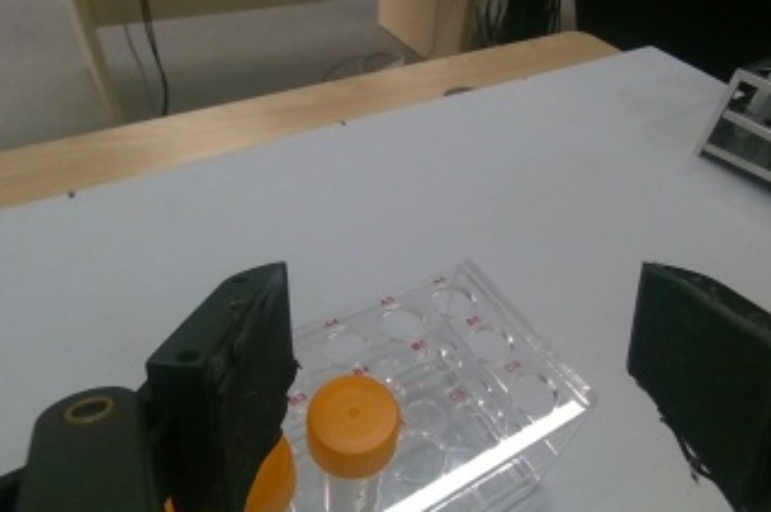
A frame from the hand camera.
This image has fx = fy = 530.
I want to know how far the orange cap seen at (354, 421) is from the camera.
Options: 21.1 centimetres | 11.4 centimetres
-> 11.4 centimetres
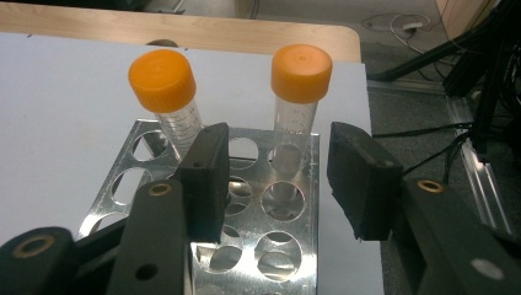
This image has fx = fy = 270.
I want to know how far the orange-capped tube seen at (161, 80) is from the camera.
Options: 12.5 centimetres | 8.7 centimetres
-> 8.7 centimetres
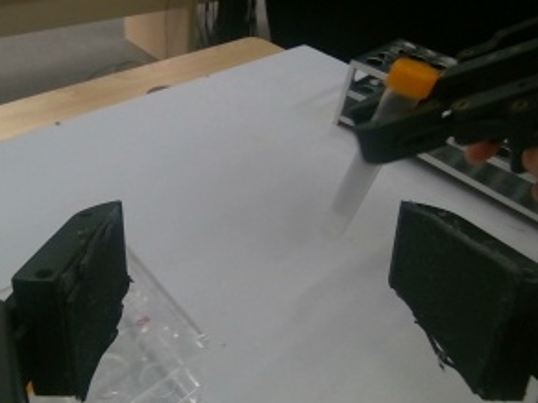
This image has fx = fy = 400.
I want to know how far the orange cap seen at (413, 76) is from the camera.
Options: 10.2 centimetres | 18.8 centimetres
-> 18.8 centimetres
